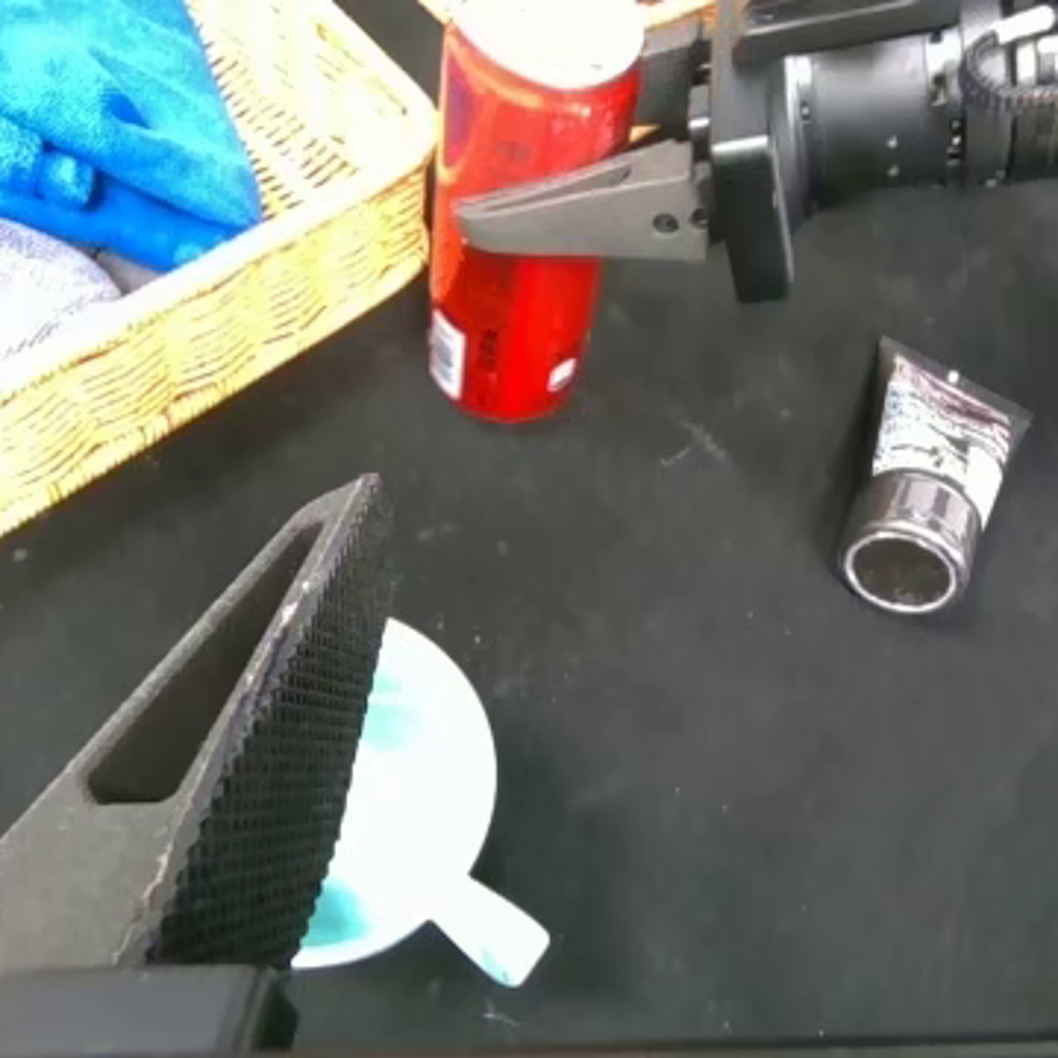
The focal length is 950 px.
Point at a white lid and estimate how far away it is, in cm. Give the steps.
Pixel: (562, 42)
Edge pixels: (474, 45), (642, 45)
Apparent span = 642 - 474 = 168 px
Physical span ≈ 4.6 cm
Distance from the camera = focal length · physical span / apparent span = 950 · 4.6 / 168 = 26.0 cm
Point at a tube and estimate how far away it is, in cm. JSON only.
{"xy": [950, 427], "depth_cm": 38.6}
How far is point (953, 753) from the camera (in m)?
0.351
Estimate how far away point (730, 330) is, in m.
0.414
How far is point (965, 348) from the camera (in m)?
0.444
